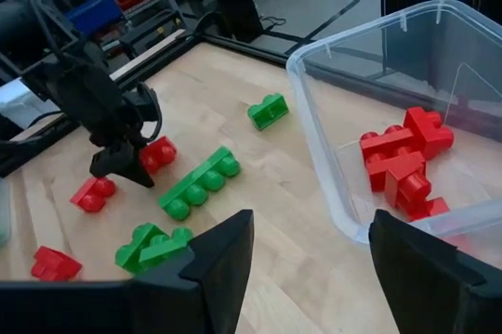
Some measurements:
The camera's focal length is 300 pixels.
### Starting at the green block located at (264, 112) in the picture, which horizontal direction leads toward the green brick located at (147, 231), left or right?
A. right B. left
B.

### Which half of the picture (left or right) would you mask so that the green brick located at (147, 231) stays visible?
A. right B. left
A.

